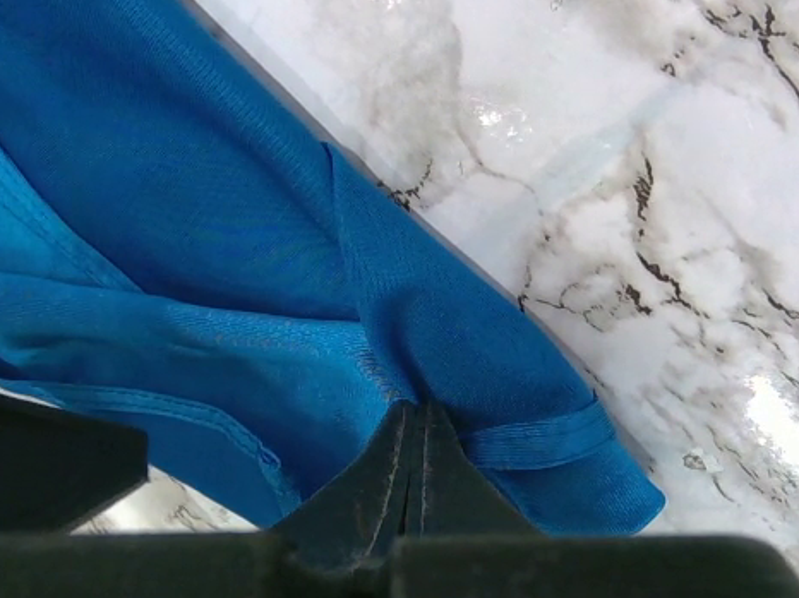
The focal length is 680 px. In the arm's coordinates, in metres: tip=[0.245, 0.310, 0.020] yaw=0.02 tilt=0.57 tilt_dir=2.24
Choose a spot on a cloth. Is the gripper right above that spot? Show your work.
Cloth: at (131, 244)
Spot straight below the gripper: (433, 400)
Gap right in the image ≈ -0.072 m
Gap up in the image ≈ 0.032 m
Image right, in the arm's axes = (cos(yaw), sin(yaw)) = (cos(0.02), sin(0.02)) = (1.000, 0.020)
Image up, in the arm's axes = (-sin(yaw), cos(yaw)) = (-0.020, 1.000)
Move = gap right × image right + gap up × image up = -0.072 × (1.000, 0.020) + 0.032 × (-0.020, 1.000) = (-0.073, 0.031) m
New position = tip + move = (0.245, 0.310) + (-0.073, 0.031) = (0.172, 0.341) m
Distance to move = √((-0.073)² + 0.031²) = 0.079 m
Lined up (within 0.02 m)? 0.079 ≥ 0.02, so no
